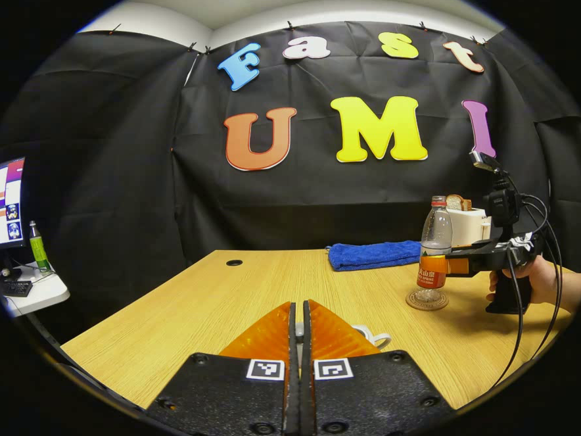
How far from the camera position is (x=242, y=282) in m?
0.478

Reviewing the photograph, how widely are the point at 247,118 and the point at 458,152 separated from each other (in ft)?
2.840

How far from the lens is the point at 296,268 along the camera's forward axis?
0.559 m

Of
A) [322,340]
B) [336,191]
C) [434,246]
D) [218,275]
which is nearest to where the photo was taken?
[322,340]

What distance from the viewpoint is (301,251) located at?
711 millimetres

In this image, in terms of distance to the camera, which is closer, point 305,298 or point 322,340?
point 322,340

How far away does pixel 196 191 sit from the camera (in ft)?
2.716

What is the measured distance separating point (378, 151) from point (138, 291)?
1097 millimetres

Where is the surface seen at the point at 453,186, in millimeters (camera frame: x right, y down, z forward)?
(599, -132, 598)

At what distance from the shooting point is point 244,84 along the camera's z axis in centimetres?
77.0

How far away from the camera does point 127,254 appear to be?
608 mm

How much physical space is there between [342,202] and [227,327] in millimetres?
562

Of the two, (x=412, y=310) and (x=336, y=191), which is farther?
(x=336, y=191)

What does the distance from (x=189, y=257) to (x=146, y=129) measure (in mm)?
671

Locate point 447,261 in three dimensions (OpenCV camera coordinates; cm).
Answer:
(23.8, 7.6, 24.9)

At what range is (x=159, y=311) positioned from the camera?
0.313m

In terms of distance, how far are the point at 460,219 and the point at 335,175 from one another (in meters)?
0.443

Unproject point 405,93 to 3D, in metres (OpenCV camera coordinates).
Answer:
(0.453, -0.568, 0.601)

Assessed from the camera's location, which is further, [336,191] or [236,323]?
[336,191]

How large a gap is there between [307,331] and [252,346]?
0.107 feet

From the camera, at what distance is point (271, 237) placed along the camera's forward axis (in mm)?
776

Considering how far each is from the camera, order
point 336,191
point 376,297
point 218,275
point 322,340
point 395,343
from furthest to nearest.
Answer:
1. point 336,191
2. point 218,275
3. point 376,297
4. point 395,343
5. point 322,340

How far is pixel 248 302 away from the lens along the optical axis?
15.04 inches
